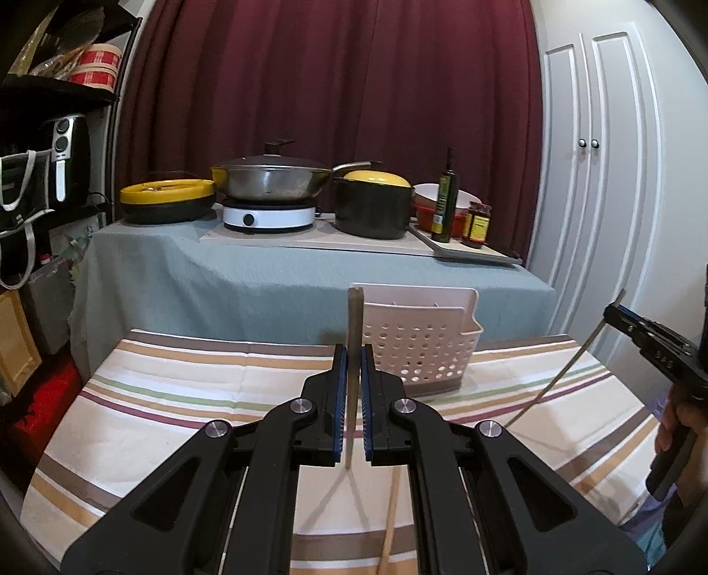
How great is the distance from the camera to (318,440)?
0.213 ft

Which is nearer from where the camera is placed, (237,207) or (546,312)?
(237,207)

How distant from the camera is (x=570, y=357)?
0.467m

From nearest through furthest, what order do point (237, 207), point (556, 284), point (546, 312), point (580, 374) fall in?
point (580, 374), point (237, 207), point (546, 312), point (556, 284)

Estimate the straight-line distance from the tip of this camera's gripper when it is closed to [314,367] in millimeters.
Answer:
299

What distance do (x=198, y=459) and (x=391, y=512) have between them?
9.66 inches

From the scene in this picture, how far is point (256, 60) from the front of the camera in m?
0.733

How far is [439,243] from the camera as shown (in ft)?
2.326

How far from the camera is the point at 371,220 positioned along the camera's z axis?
0.683 meters

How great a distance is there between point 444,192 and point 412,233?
6.99 inches

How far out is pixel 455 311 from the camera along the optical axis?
31.7cm

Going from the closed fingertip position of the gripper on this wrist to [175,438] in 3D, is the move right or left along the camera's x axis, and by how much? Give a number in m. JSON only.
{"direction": "left", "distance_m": 0.210}

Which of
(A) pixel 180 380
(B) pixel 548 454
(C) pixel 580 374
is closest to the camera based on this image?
(B) pixel 548 454

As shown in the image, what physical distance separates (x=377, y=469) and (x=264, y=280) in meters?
0.409

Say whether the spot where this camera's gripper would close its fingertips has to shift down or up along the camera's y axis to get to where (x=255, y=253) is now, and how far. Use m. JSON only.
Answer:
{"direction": "up", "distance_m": 0.106}

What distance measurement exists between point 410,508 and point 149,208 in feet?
2.434

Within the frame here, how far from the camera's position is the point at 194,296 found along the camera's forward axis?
1.683 ft

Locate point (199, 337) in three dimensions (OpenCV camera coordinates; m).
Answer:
(-0.352, 0.117, 0.542)

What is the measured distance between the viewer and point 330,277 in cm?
56.3

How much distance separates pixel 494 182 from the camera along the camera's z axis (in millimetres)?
988

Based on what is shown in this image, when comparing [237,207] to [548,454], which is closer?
[548,454]

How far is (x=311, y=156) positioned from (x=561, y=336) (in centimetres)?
102.8

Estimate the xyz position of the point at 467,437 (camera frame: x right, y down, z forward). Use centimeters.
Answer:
(3.3, 4.4, 6.5)

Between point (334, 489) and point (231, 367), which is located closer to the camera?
point (334, 489)

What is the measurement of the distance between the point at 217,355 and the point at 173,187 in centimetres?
47.0

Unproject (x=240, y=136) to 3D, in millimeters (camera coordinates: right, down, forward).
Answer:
(-437, -571, 862)

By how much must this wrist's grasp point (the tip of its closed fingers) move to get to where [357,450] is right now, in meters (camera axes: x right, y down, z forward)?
(0.003, 0.153, 0.141)
